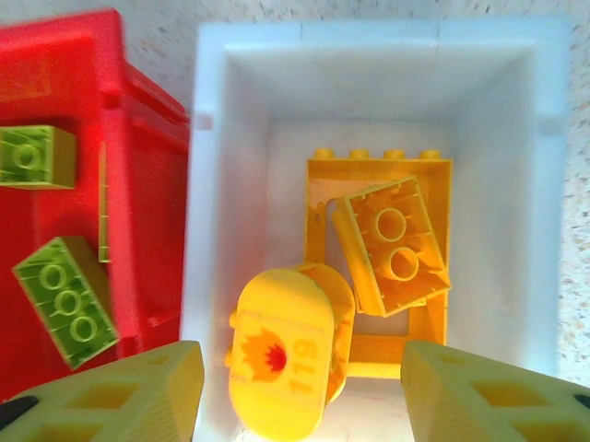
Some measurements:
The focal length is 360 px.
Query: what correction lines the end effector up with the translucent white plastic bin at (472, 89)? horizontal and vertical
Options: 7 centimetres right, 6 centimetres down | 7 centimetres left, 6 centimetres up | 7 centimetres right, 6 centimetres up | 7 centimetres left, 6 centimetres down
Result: 7 centimetres right, 6 centimetres up
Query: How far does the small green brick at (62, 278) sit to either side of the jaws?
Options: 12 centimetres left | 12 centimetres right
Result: 12 centimetres left
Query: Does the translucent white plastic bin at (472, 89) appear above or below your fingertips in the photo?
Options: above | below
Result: above
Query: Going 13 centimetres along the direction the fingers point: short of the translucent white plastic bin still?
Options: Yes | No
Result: No
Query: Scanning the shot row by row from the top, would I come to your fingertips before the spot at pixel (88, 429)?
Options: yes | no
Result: yes
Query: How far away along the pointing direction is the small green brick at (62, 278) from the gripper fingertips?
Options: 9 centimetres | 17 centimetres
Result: 9 centimetres
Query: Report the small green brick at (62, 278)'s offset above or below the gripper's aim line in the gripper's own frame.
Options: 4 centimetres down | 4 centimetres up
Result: 4 centimetres down
